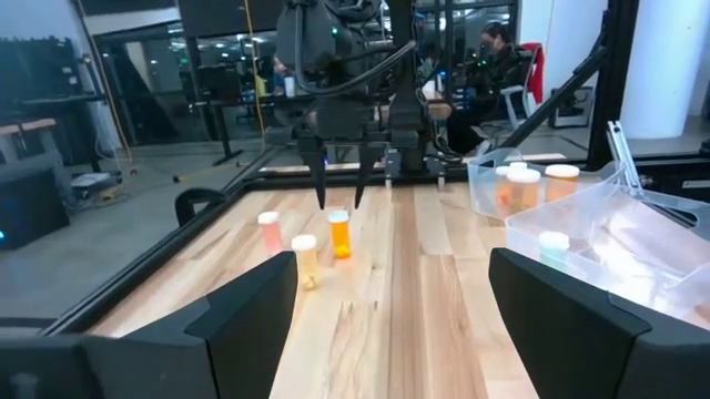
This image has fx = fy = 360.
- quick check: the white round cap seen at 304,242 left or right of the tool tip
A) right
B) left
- B
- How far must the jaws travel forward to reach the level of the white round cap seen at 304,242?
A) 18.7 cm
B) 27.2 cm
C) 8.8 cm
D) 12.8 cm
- B
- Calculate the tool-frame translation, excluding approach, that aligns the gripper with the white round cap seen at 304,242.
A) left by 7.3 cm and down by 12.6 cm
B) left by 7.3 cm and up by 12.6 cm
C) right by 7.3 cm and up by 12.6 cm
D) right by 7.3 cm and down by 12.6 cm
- A
